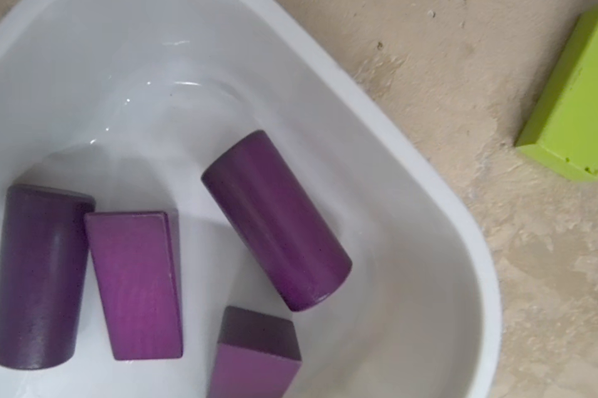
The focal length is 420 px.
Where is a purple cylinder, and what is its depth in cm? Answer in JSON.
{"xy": [38, 278], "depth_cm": 14.6}
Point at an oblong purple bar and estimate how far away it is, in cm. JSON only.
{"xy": [136, 285], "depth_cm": 15.8}
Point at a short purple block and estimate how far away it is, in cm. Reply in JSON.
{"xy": [254, 363], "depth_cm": 14.8}
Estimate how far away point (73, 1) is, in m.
0.11
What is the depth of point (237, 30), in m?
0.12
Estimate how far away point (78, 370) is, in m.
0.18
